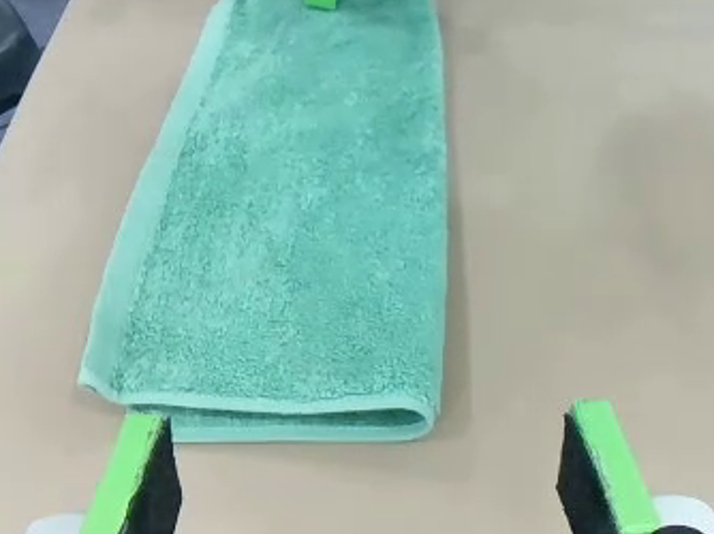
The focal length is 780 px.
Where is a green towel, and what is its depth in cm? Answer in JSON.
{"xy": [272, 304], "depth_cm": 39.8}
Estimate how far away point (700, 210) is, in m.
0.433
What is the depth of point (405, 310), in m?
0.393
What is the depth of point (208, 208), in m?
0.436
